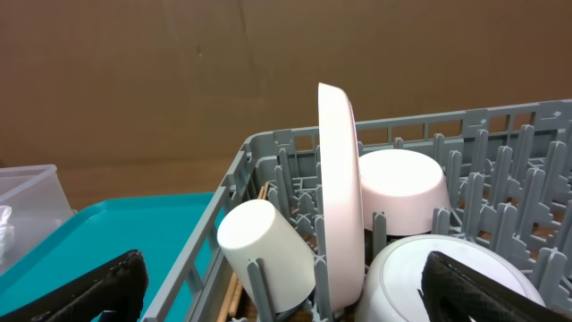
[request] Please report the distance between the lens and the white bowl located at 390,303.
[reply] 171 millimetres.
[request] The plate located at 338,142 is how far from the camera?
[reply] 171 millimetres.
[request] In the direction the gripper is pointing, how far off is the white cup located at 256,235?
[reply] 116 millimetres.
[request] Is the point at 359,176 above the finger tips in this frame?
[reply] Yes.
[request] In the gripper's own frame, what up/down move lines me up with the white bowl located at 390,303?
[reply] 77 millimetres down.
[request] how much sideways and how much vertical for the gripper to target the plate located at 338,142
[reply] 32 millimetres right and 9 millimetres up.
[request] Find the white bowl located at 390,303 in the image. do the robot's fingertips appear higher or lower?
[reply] Higher.
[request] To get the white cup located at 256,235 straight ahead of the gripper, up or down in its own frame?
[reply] Down.
